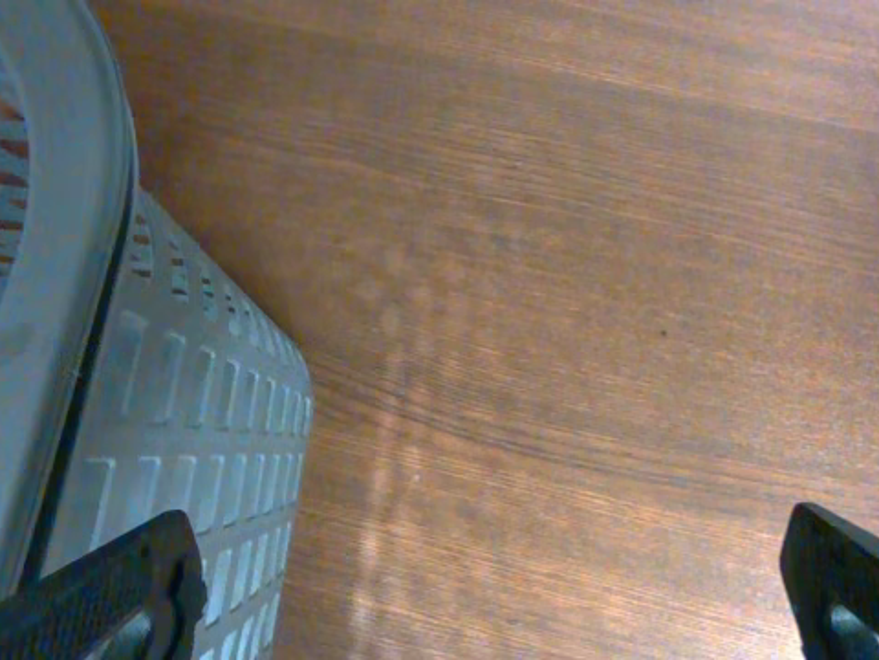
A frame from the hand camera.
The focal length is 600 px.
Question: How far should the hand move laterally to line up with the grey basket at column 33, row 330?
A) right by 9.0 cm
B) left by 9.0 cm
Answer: B

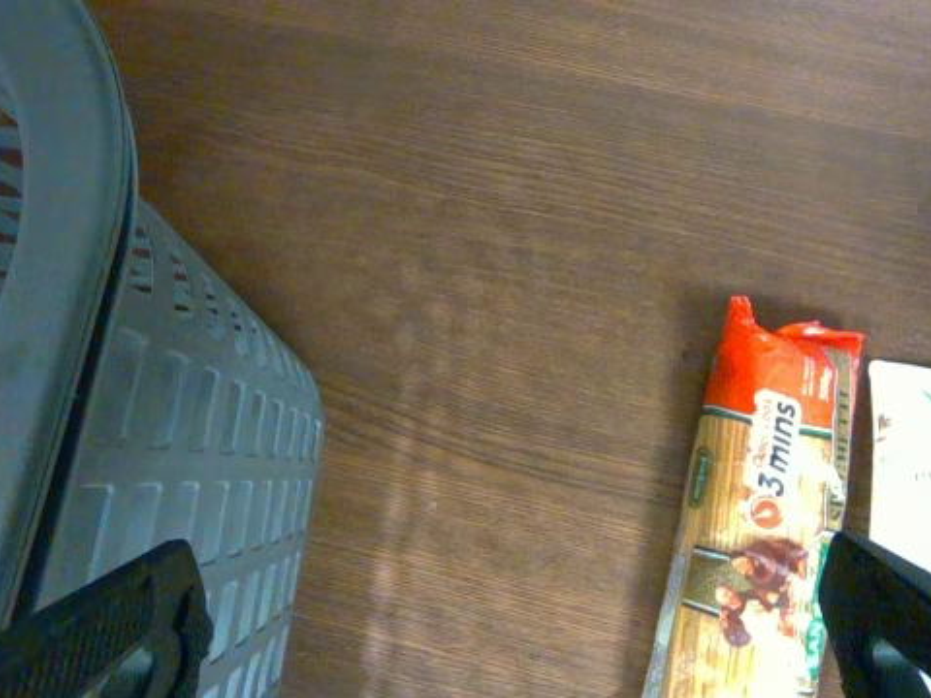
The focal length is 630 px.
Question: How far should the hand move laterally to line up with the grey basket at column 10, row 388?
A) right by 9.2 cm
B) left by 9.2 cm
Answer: B

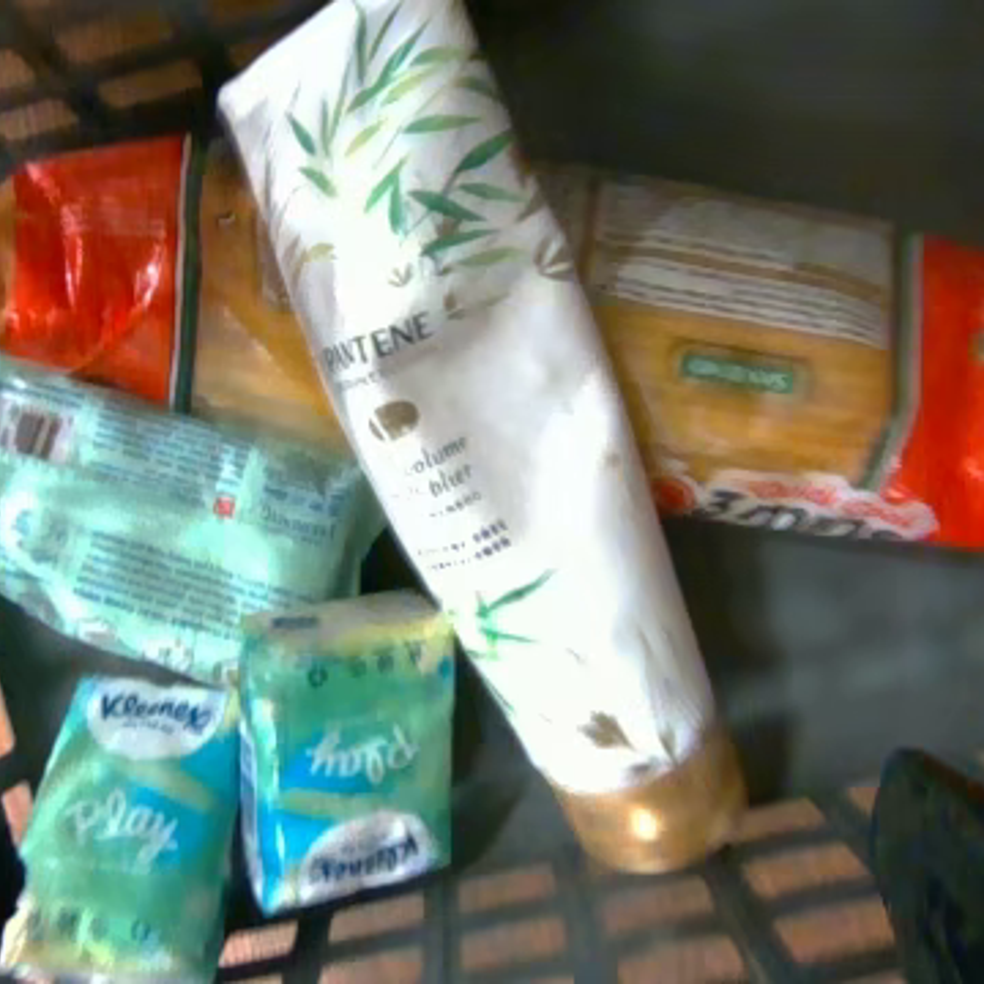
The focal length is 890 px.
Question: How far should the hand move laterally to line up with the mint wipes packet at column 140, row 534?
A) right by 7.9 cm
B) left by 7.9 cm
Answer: B

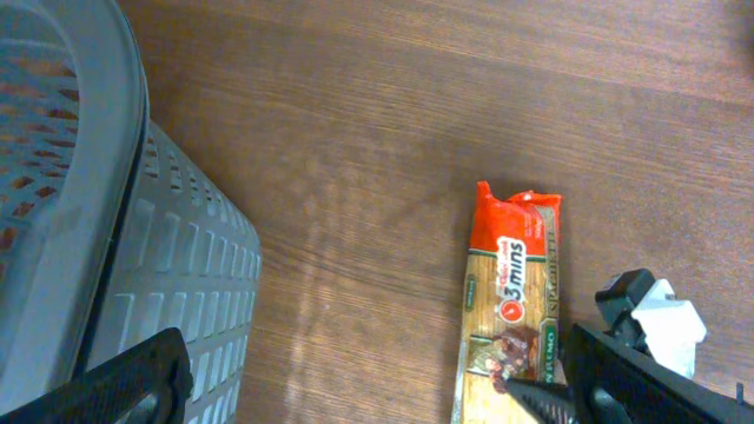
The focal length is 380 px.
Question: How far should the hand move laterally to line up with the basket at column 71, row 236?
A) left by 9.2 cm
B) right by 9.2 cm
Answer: A

